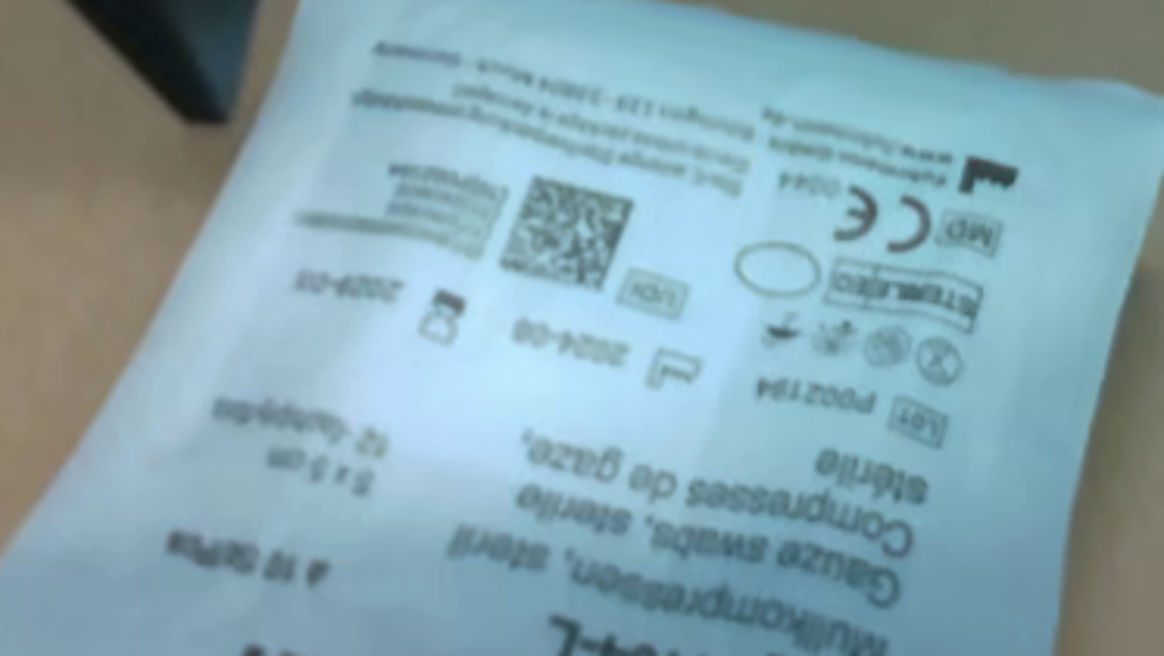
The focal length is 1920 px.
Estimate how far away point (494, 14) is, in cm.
15.8
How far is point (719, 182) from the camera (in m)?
0.149
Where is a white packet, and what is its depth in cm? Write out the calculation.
Pixel: (569, 482)
Edge pixels: (110, 400), (1060, 582)
Apparent size = √((1060 - 110)² + (582 - 400)²) = 967 px
Real size ≈ 6.9 cm
Depth = focal length × real size / apparent size = 1920 × 6.9 / 967 = 13.7 cm
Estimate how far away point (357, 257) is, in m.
0.144
